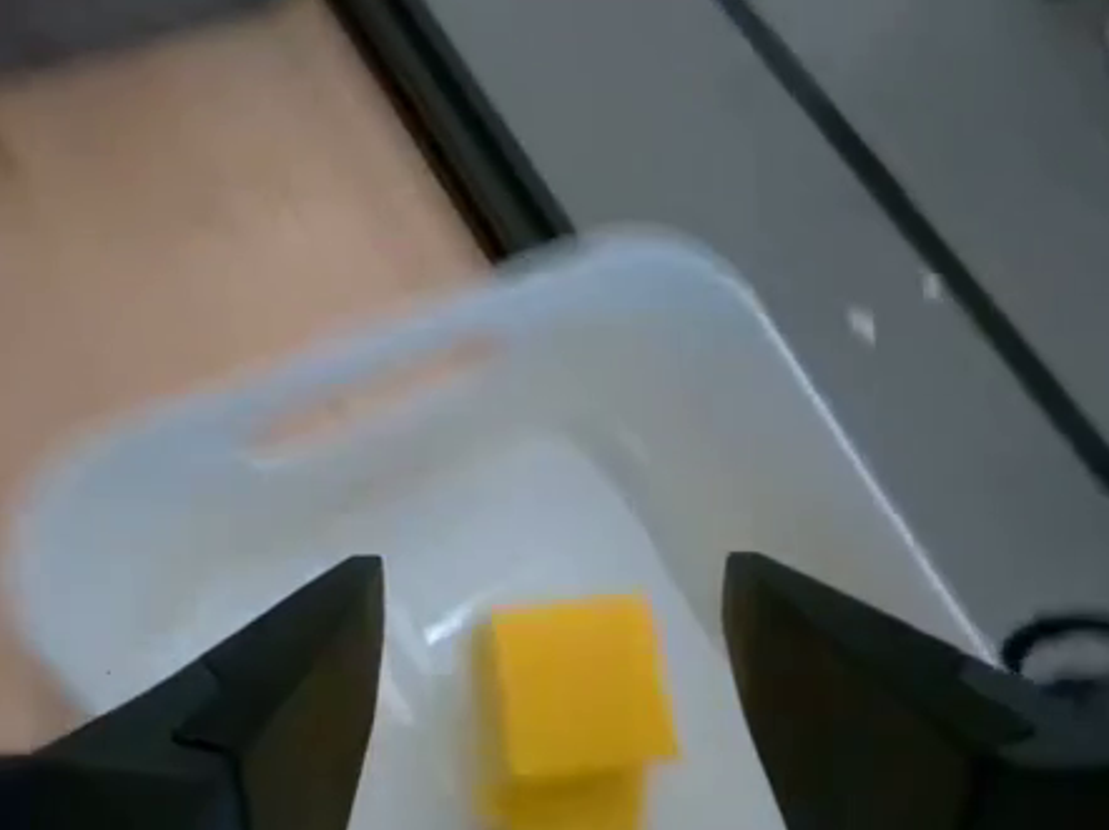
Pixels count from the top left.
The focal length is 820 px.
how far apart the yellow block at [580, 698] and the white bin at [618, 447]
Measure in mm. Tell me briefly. About 72 millimetres.
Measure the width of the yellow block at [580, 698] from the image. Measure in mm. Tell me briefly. Around 36 millimetres, I'd say.
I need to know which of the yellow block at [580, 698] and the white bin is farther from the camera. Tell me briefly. Looks like the white bin.
